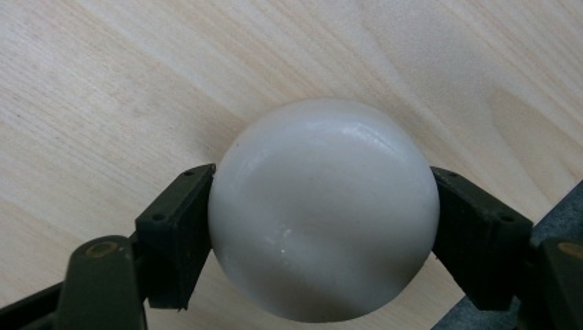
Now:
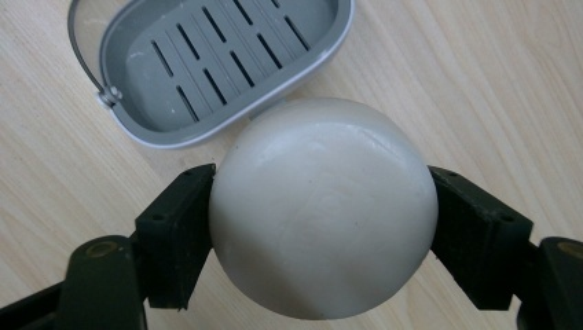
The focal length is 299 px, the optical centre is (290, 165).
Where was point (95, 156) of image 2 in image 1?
out of view
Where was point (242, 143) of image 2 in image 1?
moved
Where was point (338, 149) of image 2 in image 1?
moved
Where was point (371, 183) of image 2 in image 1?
moved
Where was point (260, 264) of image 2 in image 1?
moved
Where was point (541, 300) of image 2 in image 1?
on the gripper
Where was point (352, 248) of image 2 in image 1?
moved
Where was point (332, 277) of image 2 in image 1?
moved
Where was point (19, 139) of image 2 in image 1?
out of view
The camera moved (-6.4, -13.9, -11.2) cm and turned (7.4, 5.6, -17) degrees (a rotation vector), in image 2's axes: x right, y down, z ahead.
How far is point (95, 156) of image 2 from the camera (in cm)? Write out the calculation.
Same point in image 1: out of view, so can't triangulate
Depth by eye ≈ 19.0 cm
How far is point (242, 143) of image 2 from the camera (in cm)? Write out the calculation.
Same point in image 1: it moved, so can't triangulate
Depth by eye ≈ 8.0 cm
